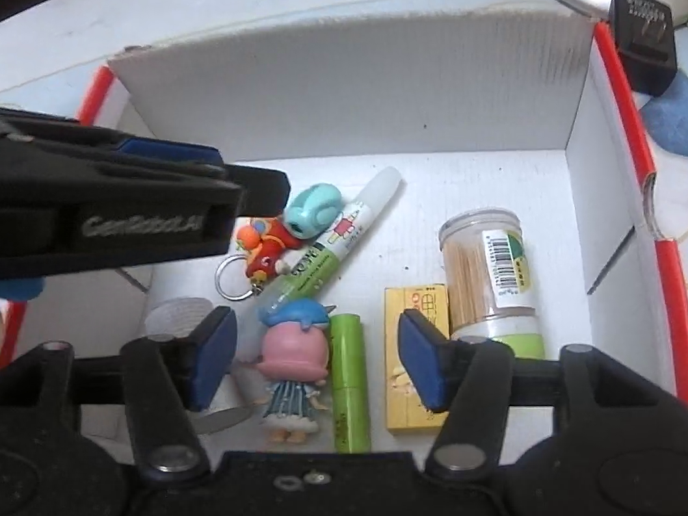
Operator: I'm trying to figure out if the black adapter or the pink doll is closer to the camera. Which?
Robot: The pink doll.
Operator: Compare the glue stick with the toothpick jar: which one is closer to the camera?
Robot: The toothpick jar.
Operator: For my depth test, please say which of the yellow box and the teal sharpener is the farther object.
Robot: The teal sharpener.
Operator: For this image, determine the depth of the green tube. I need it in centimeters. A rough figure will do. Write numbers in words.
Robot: Twenty-two centimetres.
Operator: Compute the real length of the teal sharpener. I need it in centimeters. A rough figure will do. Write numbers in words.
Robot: Four centimetres.
